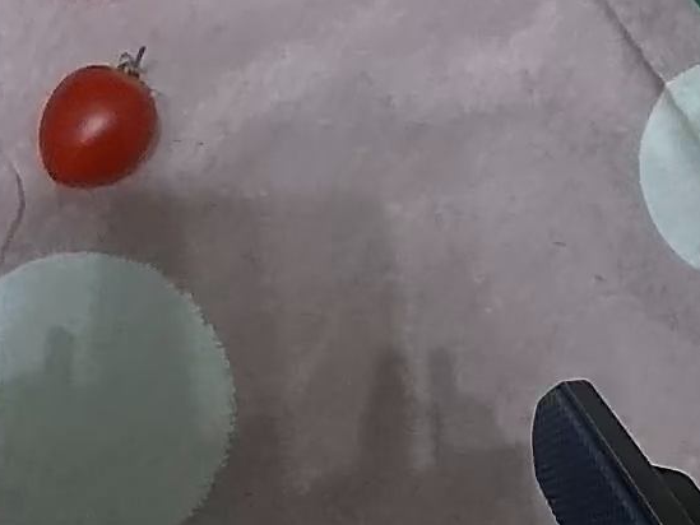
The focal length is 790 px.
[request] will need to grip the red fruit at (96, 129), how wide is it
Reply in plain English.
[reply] Around 0.029 meters, I'd say.
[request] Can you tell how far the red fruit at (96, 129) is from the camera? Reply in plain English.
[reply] About 0.182 meters.
